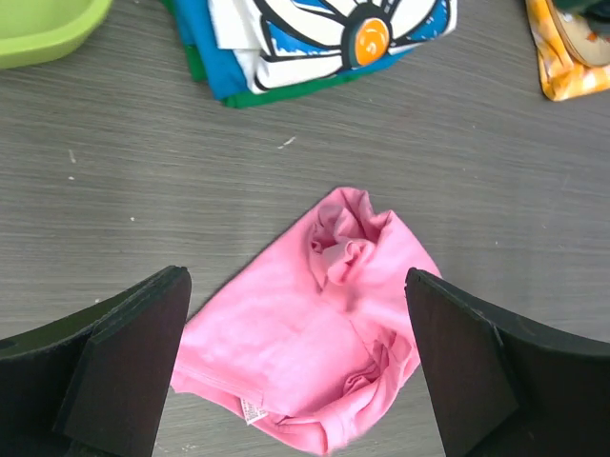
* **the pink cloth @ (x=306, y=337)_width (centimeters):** 24.1
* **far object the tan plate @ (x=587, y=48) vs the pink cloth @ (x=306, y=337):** tan plate
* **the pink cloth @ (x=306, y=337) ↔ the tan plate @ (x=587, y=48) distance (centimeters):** 54.6
